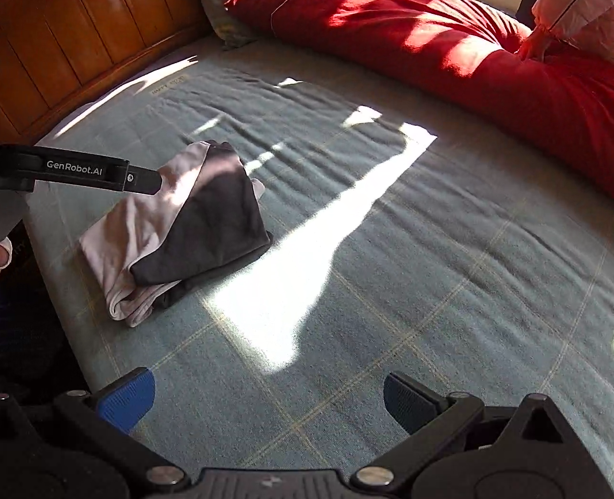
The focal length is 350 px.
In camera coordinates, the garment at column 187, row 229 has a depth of 18.4 inches.
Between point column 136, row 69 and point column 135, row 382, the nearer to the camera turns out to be point column 135, row 382.
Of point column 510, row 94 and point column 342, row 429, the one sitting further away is point column 510, row 94.
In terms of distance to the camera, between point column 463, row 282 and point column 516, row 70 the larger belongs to point column 516, row 70.
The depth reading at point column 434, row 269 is 16.9 inches.
